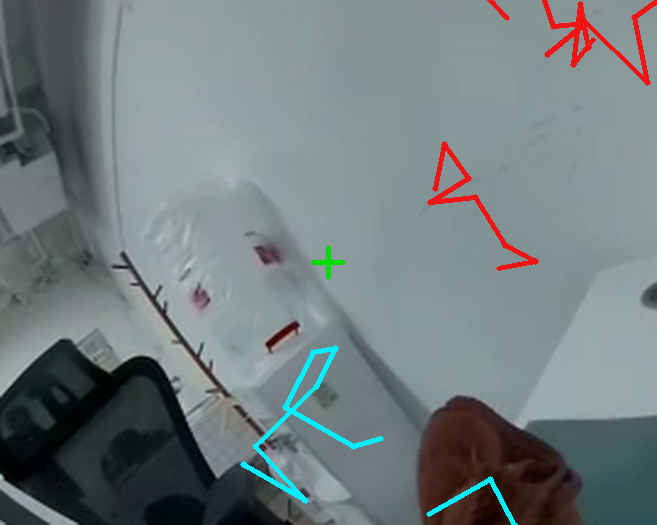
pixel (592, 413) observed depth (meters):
0.20
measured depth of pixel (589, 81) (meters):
0.37
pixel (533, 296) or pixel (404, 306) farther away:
pixel (404, 306)
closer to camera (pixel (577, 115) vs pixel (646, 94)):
pixel (646, 94)
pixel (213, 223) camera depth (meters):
1.09
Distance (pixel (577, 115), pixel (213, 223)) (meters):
0.92
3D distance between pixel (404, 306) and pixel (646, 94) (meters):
0.62
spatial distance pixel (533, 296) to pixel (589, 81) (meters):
0.34
